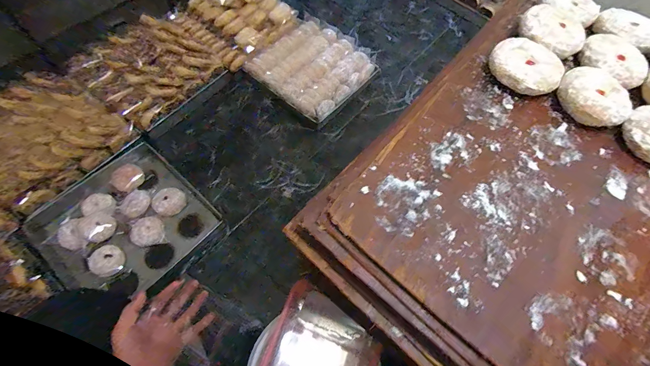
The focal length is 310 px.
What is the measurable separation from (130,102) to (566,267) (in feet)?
4.052

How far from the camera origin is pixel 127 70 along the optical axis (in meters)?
1.083

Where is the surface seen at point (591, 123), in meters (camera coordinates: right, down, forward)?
(0.324, -0.072, 0.371)

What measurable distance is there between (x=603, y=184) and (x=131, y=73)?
1300mm

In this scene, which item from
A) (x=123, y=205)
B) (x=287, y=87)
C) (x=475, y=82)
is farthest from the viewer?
(x=287, y=87)

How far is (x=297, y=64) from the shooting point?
49.20 inches

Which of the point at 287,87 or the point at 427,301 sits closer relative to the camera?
the point at 427,301

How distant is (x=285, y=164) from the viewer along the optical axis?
3.708ft

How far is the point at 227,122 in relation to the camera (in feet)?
3.879

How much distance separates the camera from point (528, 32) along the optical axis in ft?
1.391

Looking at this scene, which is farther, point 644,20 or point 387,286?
point 644,20

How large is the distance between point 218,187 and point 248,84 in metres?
0.452

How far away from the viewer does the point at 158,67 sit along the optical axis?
1069 mm

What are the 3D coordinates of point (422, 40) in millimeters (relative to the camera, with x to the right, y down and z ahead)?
(475, -691, 1483)

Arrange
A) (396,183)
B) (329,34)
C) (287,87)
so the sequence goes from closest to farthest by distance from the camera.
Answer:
(396,183) < (287,87) < (329,34)

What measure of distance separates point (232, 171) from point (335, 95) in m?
0.484

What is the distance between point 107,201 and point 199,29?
771 mm

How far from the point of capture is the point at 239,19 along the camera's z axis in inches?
49.34

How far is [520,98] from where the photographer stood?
15.79 inches

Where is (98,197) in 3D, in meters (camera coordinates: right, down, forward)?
(-0.758, 0.049, 1.021)

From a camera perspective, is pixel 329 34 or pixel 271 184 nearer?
pixel 271 184

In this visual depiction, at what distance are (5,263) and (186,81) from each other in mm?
750

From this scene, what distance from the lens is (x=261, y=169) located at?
1.099 m
